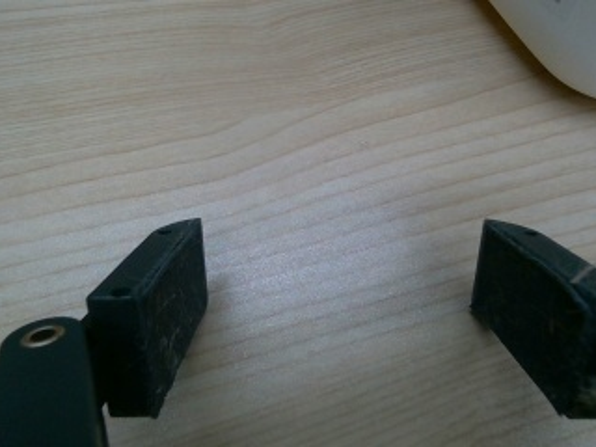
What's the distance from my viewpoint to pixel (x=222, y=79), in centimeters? 19.2 cm
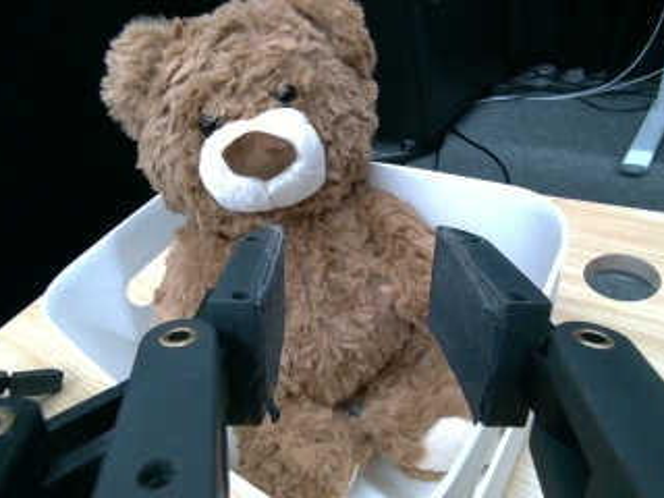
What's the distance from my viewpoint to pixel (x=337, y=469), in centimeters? 21.6 cm
